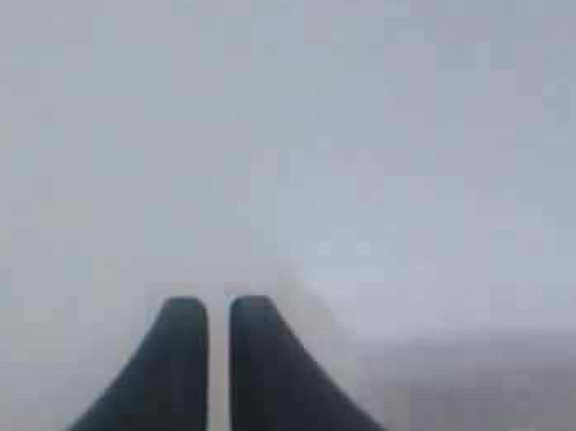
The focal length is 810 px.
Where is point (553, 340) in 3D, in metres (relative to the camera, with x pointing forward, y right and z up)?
(0.478, 0.147, -0.069)

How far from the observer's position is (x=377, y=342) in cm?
46.8

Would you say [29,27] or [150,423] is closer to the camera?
[150,423]

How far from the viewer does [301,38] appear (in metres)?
0.57

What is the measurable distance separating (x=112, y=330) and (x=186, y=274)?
0.07m

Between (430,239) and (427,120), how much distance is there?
0.09 metres

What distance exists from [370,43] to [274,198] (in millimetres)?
130

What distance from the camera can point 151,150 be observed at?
1.877ft

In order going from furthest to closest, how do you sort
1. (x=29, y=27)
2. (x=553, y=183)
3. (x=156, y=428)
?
1. (x=553, y=183)
2. (x=29, y=27)
3. (x=156, y=428)

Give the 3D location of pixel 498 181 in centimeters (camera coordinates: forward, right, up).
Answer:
(62.2, 15.5, 2.6)

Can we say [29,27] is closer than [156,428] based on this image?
No

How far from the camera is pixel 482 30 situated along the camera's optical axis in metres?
0.59

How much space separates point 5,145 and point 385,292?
0.29 metres

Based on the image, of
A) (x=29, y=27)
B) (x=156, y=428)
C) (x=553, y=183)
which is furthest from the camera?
(x=553, y=183)

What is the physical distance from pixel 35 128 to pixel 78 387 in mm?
198

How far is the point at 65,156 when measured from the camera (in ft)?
1.85

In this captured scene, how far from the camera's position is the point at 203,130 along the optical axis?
0.57 m

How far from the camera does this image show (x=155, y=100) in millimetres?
563

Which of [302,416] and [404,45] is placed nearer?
[302,416]

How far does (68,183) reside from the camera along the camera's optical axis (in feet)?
1.87

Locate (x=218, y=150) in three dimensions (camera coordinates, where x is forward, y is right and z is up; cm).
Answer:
(58.1, -5.0, 4.7)

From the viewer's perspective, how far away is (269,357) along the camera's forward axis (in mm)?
96

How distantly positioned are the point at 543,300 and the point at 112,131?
12.59 inches
